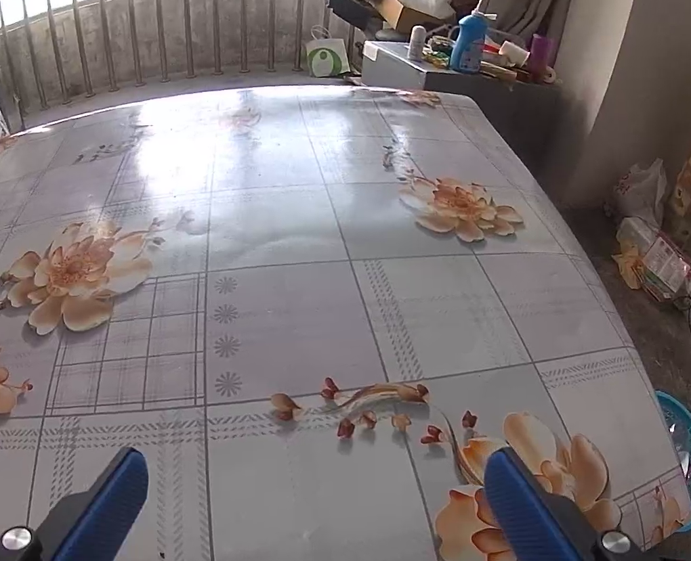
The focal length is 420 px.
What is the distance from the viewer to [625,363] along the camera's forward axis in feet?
0.828

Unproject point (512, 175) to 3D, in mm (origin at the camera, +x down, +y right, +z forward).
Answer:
(-120, 184, 427)

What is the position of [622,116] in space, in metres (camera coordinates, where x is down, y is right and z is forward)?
(-0.609, 0.967, 1.140)

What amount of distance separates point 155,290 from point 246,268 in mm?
64

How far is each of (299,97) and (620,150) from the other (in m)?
1.320

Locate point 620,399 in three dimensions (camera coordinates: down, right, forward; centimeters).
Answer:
(7.2, 18.9, 22.9)

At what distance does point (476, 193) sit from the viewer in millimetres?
381

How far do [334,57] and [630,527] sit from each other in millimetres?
2372

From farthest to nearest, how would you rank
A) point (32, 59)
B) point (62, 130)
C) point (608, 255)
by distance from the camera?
point (32, 59)
point (608, 255)
point (62, 130)

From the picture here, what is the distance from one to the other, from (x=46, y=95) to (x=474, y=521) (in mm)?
2712

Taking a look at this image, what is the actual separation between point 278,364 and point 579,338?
20.9 cm

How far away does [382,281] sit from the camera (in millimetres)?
280

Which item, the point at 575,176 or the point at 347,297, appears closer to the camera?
the point at 347,297

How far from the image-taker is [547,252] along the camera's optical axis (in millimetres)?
331

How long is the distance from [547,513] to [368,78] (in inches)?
54.51

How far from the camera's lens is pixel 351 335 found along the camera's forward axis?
24.4 centimetres

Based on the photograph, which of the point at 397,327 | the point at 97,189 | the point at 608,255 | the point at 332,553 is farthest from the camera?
the point at 608,255

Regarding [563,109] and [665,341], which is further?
[563,109]

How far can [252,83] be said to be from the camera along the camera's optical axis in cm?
196.1

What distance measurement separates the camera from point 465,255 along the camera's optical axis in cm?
31.0

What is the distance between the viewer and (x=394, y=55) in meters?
1.091

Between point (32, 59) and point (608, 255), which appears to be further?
point (32, 59)

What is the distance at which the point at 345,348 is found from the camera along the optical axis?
236mm
